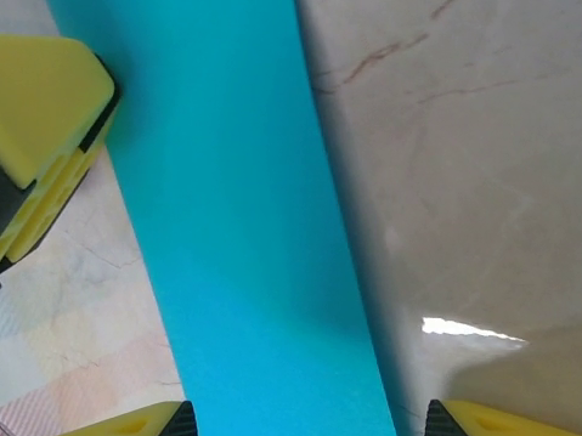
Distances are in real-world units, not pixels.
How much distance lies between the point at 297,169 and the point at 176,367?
3.98 inches

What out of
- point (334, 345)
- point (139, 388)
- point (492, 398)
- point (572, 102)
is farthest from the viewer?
point (139, 388)

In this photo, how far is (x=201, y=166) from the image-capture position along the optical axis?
122 millimetres

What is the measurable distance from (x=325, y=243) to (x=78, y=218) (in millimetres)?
135

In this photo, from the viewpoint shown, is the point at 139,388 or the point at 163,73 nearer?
the point at 163,73

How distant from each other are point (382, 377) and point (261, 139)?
57mm

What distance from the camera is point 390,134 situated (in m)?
0.083

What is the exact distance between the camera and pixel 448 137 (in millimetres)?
75

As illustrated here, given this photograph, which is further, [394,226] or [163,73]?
[163,73]

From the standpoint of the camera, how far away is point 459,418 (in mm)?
76

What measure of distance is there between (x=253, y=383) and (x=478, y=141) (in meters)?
0.094

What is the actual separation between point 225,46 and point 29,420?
48.6 centimetres

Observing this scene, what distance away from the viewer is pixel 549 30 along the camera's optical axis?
0.062m

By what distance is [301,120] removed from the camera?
0.093m

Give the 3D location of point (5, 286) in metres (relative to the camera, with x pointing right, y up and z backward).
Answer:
(-0.199, -0.048, -0.334)

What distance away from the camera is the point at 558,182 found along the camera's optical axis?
0.066 meters

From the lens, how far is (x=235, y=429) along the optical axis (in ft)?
0.493

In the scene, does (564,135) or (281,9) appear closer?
(564,135)

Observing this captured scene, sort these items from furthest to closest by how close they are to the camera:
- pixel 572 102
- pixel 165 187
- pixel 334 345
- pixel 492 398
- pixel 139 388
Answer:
pixel 139 388 > pixel 165 187 > pixel 334 345 > pixel 492 398 > pixel 572 102

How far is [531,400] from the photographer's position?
78 millimetres

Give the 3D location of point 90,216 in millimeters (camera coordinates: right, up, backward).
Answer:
(-78, 0, -187)

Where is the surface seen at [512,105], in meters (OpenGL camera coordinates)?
(0.031, 0.016, -0.067)

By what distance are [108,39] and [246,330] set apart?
3.48 inches
